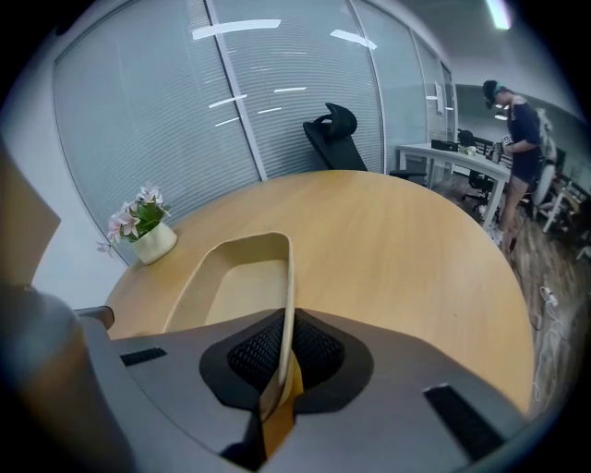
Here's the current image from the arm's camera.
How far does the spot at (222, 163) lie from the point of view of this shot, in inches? I'd estimate 25.0 in.
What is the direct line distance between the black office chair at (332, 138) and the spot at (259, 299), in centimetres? Best guess: 73.1 cm.
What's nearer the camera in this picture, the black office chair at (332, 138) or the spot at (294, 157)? The black office chair at (332, 138) is closest.
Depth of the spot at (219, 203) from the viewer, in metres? Maybe 0.576 m.
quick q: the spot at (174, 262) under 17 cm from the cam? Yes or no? No.
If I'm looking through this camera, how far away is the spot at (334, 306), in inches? 5.0 in.
